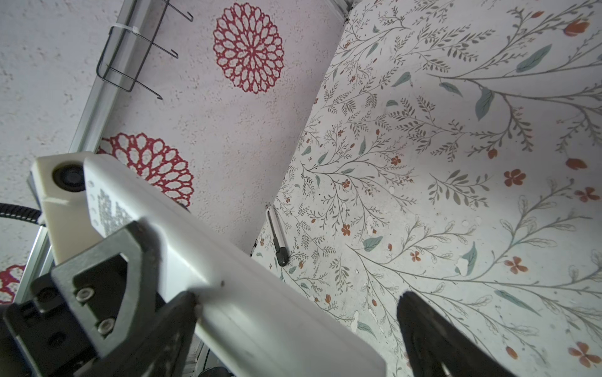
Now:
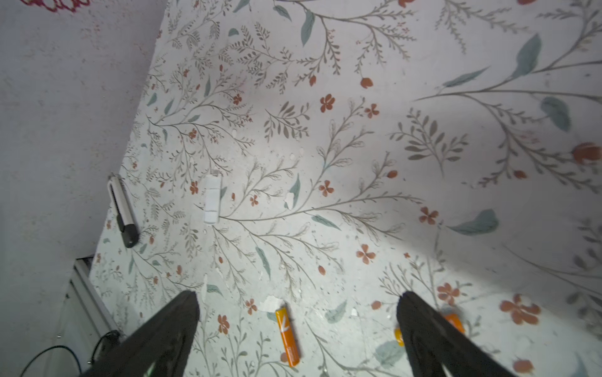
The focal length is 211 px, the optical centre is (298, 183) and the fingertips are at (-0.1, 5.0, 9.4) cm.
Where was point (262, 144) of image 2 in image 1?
[426, 205]
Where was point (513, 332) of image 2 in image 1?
out of view
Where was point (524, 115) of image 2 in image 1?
out of view
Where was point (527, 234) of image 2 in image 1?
out of view
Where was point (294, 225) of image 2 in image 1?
[469, 293]
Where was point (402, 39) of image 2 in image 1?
out of view
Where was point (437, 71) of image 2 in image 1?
out of view
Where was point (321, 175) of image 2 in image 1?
[507, 249]
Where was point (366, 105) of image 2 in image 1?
[577, 187]
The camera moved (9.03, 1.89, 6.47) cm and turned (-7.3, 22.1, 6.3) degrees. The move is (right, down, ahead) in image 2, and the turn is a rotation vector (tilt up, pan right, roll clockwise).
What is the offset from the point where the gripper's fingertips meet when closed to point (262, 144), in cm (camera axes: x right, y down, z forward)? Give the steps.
Match in image 1: (426, 205)
Lens distortion: small
Without the rotation = (426, 205) rotated by (7.3, -22.1, -6.3) degrees = (332, 169)
Parallax in x = 332 - 262 = 70 px
Pixels from centre = 332 - 298 = 34 px
Depth = (focal length · move right - pixels from centre · move ahead) / parallax = (211 · 9.03 - 34 · 6.47) / 70 = (1905.33 - 219.98) / 70 = 1685.35 / 70 = 24.1 cm
Right of the camera ≈ -4.1 cm
Down from the camera ≈ -4.1 cm
Offset = (right, down, depth) - fingertips = (-4.1, -4.1, 24.1) - (-0.1, 5.0, 9.4) = (-4.0, -9.1, 14.7) cm
If I closed now, would that point be between the fingertips? no
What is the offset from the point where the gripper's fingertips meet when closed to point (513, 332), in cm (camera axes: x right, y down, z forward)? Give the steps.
Match in image 1: out of view, so can't triangulate
Depth by eye ≈ 12.7 cm
Right of the camera ≈ 13.0 cm
Down from the camera ≈ 8.4 cm
Offset = (right, down, depth) - fingertips = (13.0, 8.4, 12.7) - (-0.1, 5.0, 9.4) = (13.1, 3.4, 3.3) cm
If I closed now, would that point be between the fingertips? no
